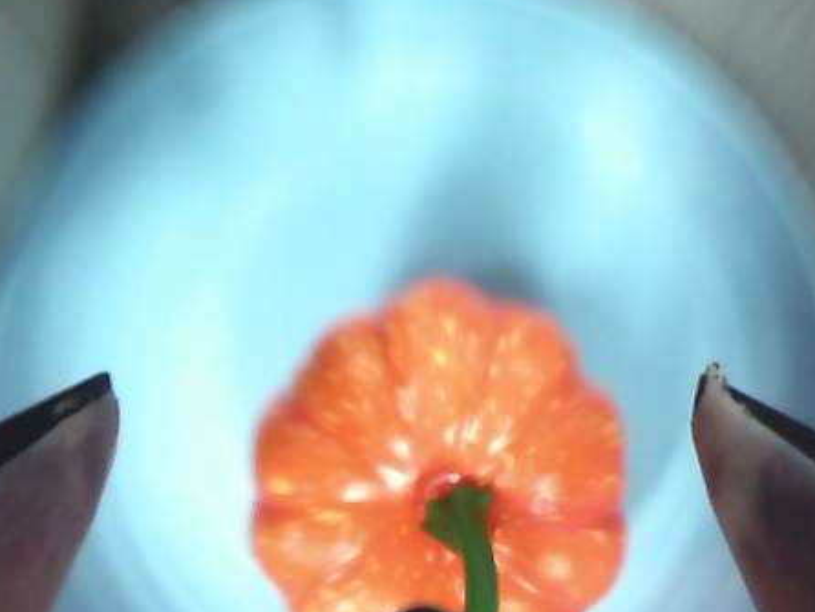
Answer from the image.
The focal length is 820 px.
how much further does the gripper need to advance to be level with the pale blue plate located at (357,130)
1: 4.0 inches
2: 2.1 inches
1
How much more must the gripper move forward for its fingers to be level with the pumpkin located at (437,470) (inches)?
0.5 inches
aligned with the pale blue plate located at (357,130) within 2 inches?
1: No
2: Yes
2
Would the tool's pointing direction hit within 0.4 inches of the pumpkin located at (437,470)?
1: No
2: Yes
1
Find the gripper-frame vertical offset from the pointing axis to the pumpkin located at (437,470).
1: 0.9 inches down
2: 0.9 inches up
1
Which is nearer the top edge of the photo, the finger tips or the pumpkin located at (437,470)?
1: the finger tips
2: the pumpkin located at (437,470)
1
